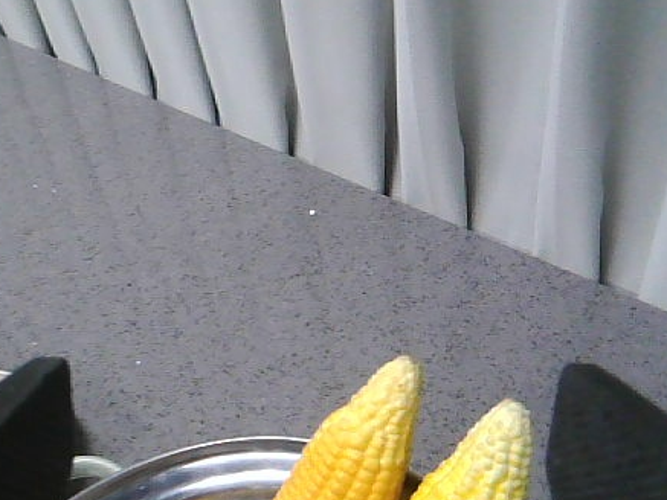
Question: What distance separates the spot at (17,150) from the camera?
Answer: ~85.6 cm.

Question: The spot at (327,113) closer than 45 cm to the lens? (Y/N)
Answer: N.

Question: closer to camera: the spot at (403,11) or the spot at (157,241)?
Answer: The spot at (403,11).

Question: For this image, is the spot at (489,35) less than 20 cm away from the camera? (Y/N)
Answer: N.

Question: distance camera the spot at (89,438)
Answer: ~51.7 cm.

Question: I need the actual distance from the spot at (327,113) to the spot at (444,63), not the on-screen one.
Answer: ~15.6 cm.

